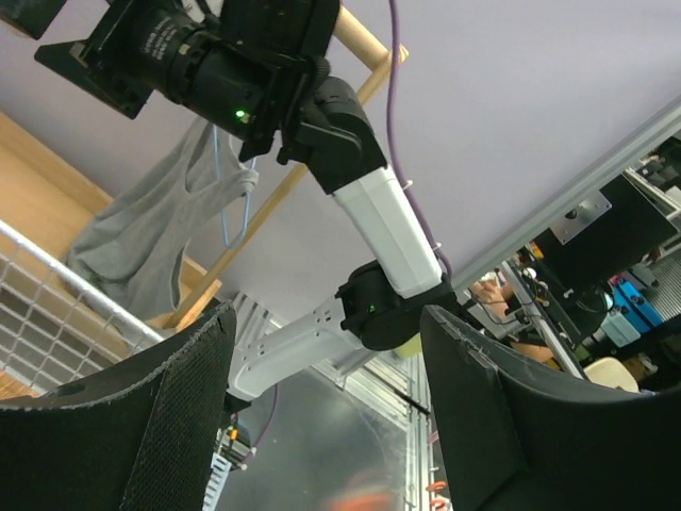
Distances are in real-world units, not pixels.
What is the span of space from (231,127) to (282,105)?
0.039 meters

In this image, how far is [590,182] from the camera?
0.668 m

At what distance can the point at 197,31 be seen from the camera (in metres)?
0.283

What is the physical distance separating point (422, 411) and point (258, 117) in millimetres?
972

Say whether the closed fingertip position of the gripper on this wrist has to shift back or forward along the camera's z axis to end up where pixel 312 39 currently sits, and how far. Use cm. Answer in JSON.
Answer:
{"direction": "forward", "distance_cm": 12.0}

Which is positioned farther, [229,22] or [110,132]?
[110,132]

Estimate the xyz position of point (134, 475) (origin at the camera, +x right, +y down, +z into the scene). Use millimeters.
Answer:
(-35, 37, 70)

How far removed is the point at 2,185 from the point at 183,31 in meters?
0.614

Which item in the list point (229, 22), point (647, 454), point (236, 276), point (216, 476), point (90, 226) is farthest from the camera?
point (236, 276)

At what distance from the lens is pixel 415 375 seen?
116.6 centimetres

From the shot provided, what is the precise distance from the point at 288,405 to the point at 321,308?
364mm

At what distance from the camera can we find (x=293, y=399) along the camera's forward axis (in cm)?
82.1

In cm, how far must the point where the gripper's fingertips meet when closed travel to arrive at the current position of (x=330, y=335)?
36.3

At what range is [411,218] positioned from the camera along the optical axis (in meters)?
0.387

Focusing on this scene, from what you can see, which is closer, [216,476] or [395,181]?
[395,181]

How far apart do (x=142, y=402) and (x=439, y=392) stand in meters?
0.081

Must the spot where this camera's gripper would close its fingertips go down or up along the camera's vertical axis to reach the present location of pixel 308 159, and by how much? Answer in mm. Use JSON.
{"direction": "up", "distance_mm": 92}

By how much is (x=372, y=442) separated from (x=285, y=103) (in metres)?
0.786

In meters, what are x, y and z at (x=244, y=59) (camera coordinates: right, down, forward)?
(-0.066, -0.135, 0.282)

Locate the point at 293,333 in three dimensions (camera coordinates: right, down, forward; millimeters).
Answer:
(-61, 96, 530)

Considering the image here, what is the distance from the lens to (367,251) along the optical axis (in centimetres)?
82.0

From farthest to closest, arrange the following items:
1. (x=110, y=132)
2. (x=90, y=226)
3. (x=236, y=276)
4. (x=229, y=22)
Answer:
(x=236, y=276) > (x=110, y=132) > (x=90, y=226) > (x=229, y=22)

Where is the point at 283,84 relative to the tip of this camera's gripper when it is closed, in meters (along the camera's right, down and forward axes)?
(-0.036, -0.137, 0.135)

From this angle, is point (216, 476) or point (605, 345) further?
point (605, 345)

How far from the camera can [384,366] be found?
3.595ft

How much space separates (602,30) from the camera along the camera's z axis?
58.1 cm

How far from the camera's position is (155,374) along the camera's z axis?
0.271 ft
